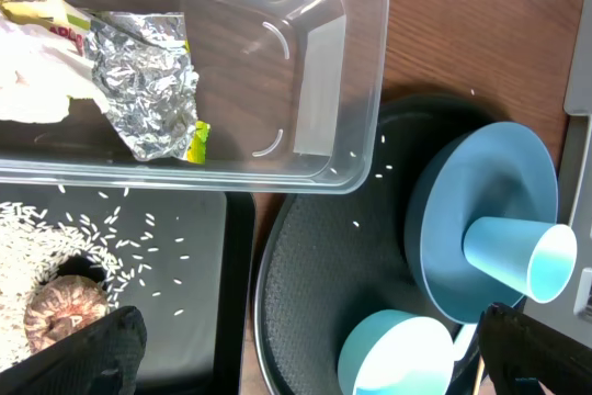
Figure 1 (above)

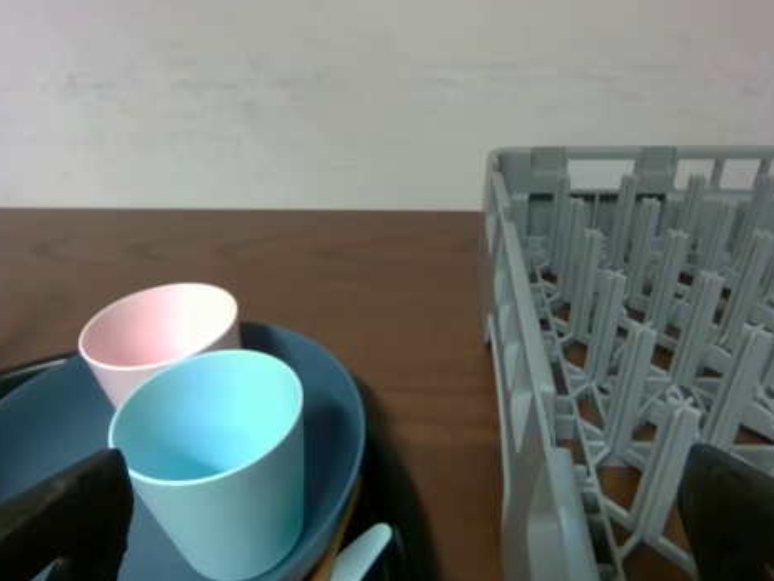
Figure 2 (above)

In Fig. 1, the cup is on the right.
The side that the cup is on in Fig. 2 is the left.
